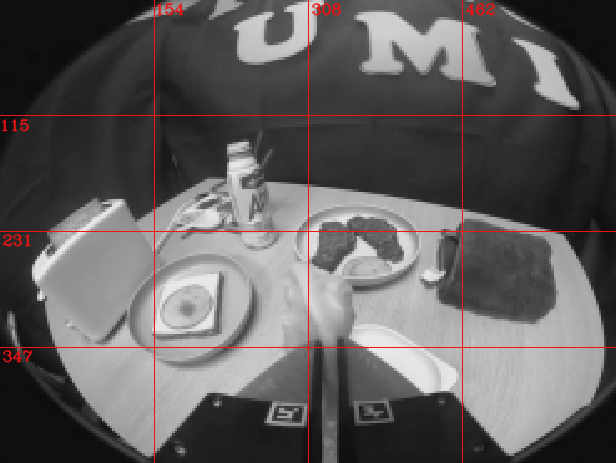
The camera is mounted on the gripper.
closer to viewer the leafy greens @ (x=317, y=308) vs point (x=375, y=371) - point (x=375, y=371)
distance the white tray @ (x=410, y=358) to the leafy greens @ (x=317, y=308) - 0.132 meters
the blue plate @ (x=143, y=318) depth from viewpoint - 0.254 meters
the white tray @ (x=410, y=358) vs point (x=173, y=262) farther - point (x=173, y=262)
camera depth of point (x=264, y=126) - 0.628 meters
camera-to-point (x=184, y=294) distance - 0.282 meters
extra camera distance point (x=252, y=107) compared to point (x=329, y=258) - 0.261 meters
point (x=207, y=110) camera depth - 0.648 meters
